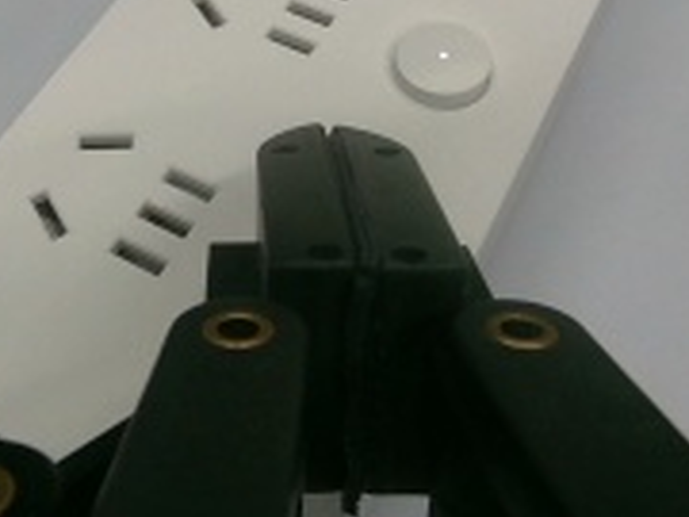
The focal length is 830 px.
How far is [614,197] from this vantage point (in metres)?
0.157

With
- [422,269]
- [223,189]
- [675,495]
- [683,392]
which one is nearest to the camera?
[675,495]

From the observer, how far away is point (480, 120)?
4.96 inches

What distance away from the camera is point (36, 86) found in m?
0.162

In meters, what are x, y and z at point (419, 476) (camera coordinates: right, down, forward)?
(0.007, 0.022, 0.086)

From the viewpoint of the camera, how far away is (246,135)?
0.122 meters

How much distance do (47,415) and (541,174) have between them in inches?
3.93

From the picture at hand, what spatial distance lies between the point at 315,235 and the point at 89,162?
4.9cm

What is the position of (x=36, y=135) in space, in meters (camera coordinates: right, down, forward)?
(-0.046, -0.018, 0.120)

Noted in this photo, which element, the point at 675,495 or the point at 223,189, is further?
the point at 223,189

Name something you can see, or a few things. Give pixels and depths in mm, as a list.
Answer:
- power strip [223,109]: 124 mm

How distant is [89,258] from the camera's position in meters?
0.111

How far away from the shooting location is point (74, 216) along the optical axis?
11.4 cm

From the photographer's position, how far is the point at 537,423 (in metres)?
0.066

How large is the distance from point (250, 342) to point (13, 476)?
0.023 metres

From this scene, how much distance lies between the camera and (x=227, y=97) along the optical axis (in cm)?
12.5

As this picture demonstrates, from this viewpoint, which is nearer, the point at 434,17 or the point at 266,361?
the point at 266,361
